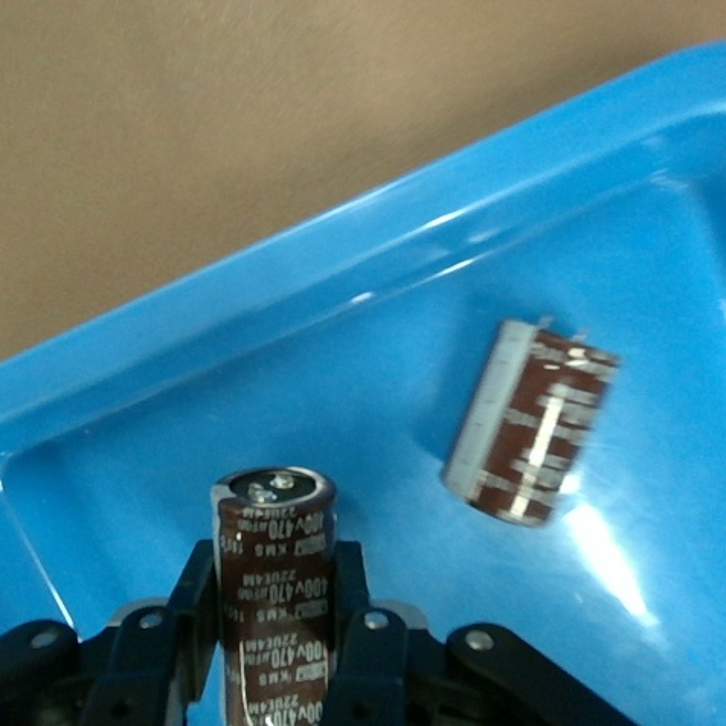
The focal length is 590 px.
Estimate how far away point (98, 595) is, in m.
0.184
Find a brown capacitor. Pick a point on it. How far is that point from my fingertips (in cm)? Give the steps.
Where the fingertips would meet: at (277, 596), depth: about 16.4 cm
Brown capacitor: at (275, 526), depth: about 12.9 cm
Forward = object depth - fingertip depth = 12.9 - 16.4 = -3.5 cm
Right of the fingertips: about 0.2 cm
Down from the fingertips: about -2.8 cm
Total distance = sqrt(forward^2 + right^2 + down^2) = sqrt((-3.5)^2 + 0.2^2 + (-2.8)^2) = 4.5 cm
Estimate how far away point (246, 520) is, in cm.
12.9
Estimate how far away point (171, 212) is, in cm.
16.4
